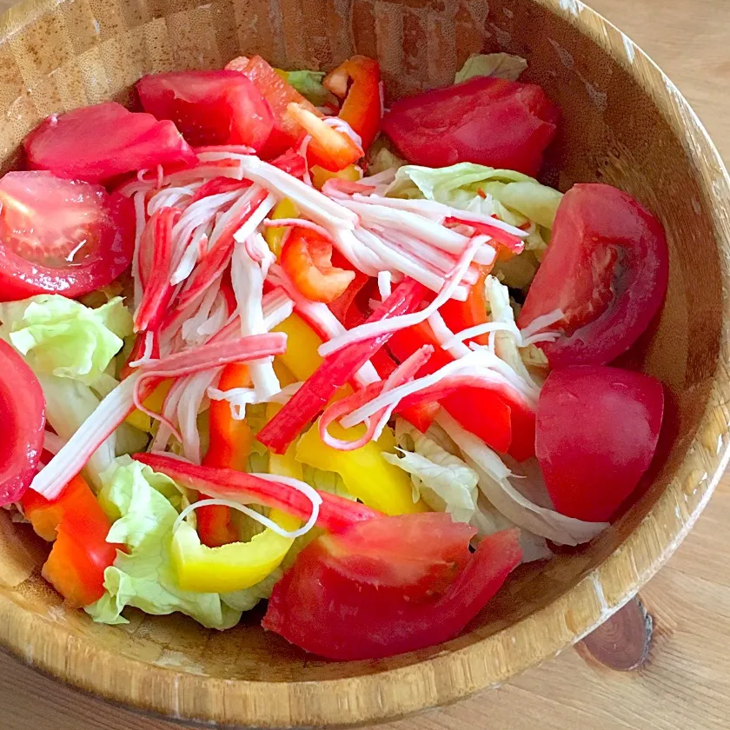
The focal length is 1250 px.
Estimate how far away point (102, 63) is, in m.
0.37
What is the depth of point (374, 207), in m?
0.35
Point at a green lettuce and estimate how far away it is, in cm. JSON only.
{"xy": [58, 332], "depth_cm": 32.9}
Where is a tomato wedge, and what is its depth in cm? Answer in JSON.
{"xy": [389, 586], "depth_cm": 30.2}
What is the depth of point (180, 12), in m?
0.37
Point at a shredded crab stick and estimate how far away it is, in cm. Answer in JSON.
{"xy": [128, 402], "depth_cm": 33.3}
